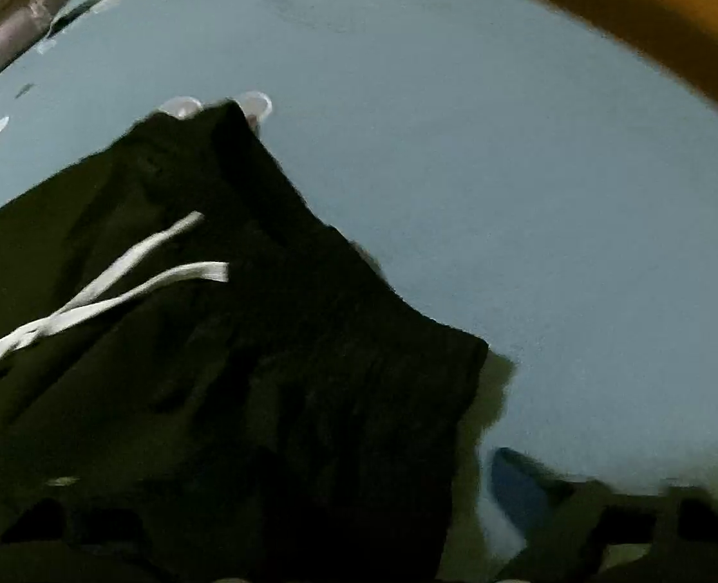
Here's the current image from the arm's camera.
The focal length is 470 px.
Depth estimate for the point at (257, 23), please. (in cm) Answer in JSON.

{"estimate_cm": 34.8}

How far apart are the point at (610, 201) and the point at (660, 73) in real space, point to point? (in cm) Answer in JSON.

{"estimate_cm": 13.1}

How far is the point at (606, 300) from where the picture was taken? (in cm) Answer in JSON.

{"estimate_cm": 16.7}

